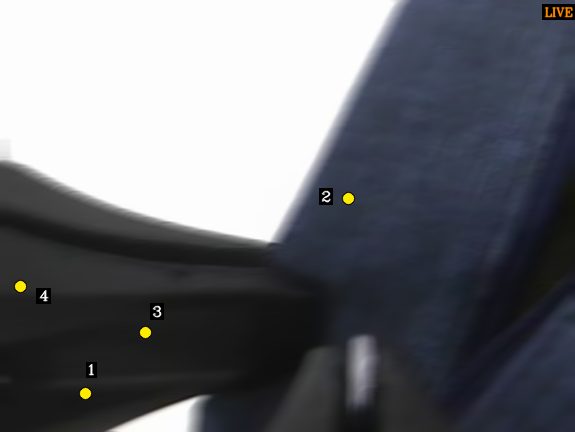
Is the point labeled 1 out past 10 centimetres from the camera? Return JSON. {"value": true}
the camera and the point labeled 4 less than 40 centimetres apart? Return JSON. {"value": true}
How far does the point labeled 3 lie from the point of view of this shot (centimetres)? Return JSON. {"value_cm": 18.7}
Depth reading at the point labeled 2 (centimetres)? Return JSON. {"value_cm": 18.0}
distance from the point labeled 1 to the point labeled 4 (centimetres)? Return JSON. {"value_cm": 3.4}
